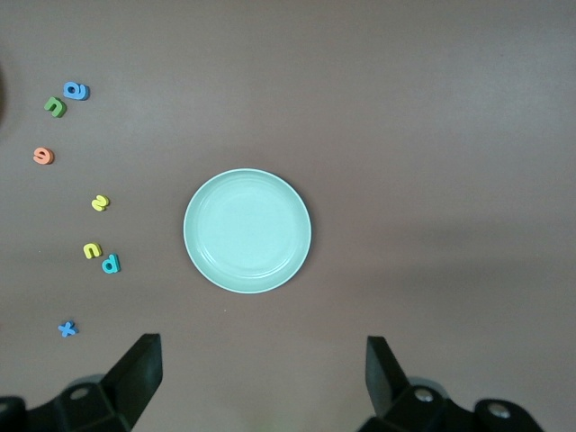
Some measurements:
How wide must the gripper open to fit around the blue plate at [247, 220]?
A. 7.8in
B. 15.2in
A
